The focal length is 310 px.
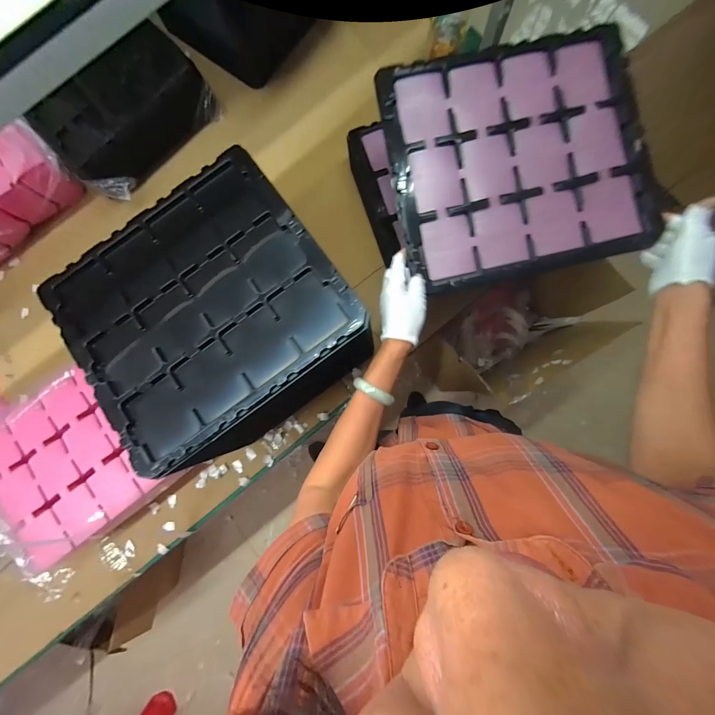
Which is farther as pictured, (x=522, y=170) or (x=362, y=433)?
(x=522, y=170)

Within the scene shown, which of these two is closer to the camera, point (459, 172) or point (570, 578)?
point (570, 578)

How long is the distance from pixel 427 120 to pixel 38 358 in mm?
1068

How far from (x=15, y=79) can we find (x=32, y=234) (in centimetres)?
73.9

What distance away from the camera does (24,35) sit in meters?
0.284

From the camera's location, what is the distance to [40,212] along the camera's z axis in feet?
2.545

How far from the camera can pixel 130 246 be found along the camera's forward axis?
0.454 m

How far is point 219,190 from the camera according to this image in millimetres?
454

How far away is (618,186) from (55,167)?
1186 mm

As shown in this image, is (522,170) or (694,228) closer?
(694,228)

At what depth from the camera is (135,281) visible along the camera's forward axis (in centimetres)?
45.5

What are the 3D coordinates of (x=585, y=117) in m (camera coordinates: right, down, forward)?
(0.346, -0.364, 0.462)

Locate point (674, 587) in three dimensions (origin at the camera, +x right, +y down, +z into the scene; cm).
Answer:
(15.9, 11.5, 15.2)

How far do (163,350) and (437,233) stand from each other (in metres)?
0.447

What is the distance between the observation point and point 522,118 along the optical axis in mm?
467

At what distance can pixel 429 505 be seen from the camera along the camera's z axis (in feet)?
0.842

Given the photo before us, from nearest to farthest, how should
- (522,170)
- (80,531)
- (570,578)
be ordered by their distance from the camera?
1. (570,578)
2. (522,170)
3. (80,531)

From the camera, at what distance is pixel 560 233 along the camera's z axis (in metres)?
0.463

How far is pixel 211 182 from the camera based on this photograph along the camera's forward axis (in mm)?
455

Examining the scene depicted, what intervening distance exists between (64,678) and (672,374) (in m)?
3.005

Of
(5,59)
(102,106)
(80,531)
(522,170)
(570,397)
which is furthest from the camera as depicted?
(570,397)

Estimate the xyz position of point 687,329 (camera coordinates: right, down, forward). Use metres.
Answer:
(0.394, -0.033, 0.364)

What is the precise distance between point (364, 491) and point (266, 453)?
0.488 meters
